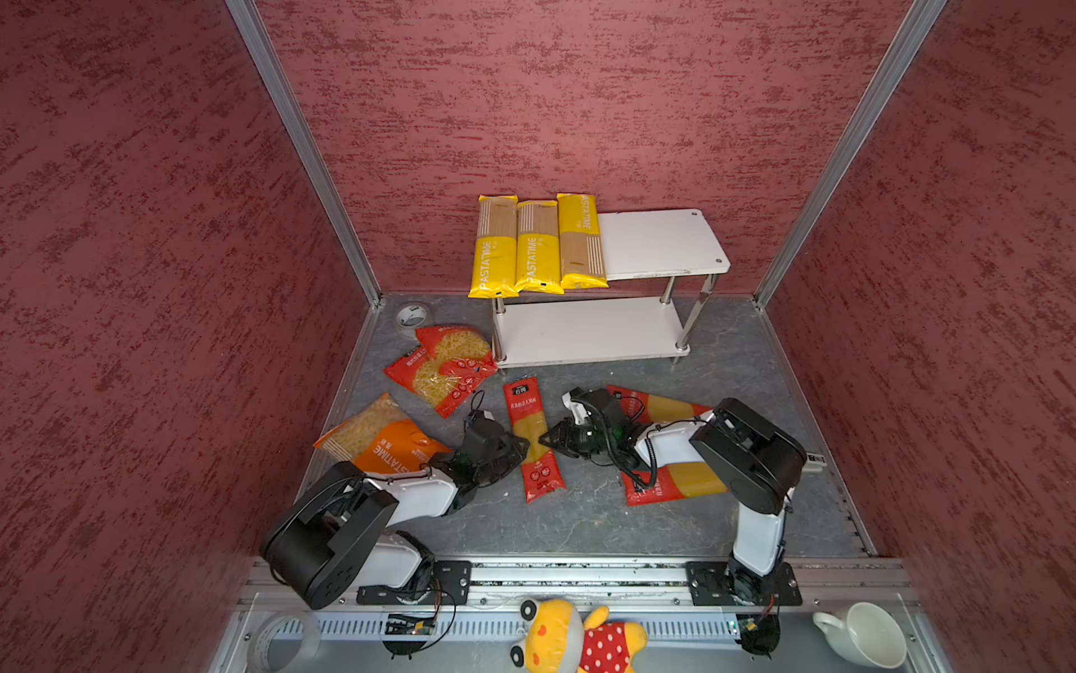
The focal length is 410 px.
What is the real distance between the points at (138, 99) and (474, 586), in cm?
92.2
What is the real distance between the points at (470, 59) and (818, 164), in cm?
81.3
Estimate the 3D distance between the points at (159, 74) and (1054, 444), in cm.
134.0
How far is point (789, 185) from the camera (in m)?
0.99
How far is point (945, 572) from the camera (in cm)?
69.4
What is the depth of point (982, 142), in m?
0.64
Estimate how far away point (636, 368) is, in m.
1.07
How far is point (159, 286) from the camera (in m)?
0.58
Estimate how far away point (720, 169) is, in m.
0.95
